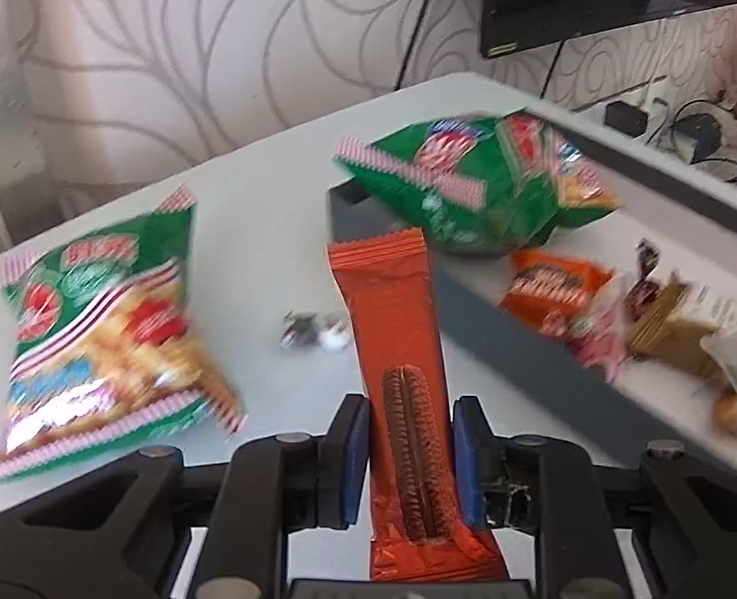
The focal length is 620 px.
(1) Does the point at <489, 406> or the point at <257, 478> sit farther from the camera?
Solution: The point at <489, 406>.
(2) Camera-to-point at <49, 94> range? Answer in meters. Round it.
Solution: 0.44 m.
(3) Any idea how far the point at <273, 486> is from the point at <489, 406>? Answer in meters. Round it.
Solution: 0.19 m.
(4) How far into the scene is the point at <273, 486>, counting from the camera? Answer in meters. Round it.
Solution: 0.09 m.
(5) Length of the straight line joining the point at <257, 478> and the point at <682, 341>? Answer in meters. Round it.
Solution: 0.24 m.
